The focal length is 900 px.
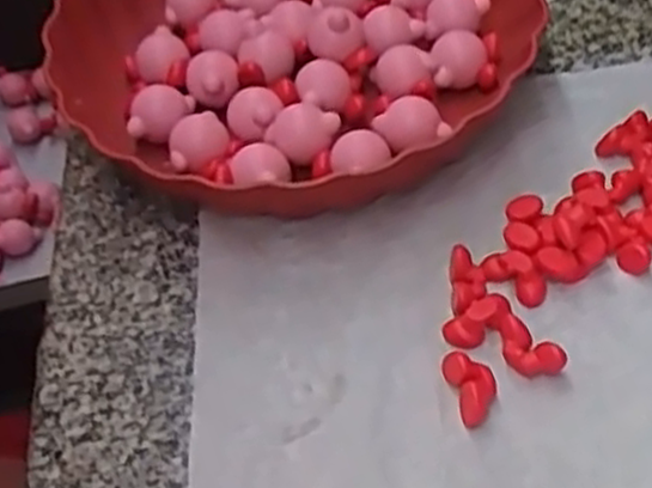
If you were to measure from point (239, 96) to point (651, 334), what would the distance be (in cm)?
23.0

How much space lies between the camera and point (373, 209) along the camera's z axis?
42.8 centimetres

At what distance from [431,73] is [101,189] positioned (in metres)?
0.176

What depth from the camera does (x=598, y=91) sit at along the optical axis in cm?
46.9

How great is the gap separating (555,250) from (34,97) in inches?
25.81

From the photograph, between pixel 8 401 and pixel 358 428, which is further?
pixel 8 401

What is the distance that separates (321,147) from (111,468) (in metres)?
0.172

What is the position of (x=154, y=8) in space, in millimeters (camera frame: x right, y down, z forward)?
(-93, -128, 512)

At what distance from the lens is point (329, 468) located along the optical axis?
34.5 centimetres

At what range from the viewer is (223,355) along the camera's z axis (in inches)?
15.15

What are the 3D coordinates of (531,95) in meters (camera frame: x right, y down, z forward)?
(0.108, -0.078, 0.473)

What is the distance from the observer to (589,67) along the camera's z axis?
484mm

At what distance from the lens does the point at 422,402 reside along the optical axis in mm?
358

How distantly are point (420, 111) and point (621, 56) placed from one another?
0.421ft

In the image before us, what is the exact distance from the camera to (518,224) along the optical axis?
15.77 inches

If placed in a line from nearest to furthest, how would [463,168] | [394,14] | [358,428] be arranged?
[358,428]
[463,168]
[394,14]

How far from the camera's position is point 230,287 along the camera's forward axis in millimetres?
412

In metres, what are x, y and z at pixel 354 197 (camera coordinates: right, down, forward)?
(0.013, -0.020, 0.408)

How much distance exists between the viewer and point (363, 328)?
384 millimetres

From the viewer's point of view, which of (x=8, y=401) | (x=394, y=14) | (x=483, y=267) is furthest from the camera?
(x=8, y=401)

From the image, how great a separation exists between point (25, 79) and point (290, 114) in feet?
1.713

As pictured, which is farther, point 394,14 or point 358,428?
point 394,14
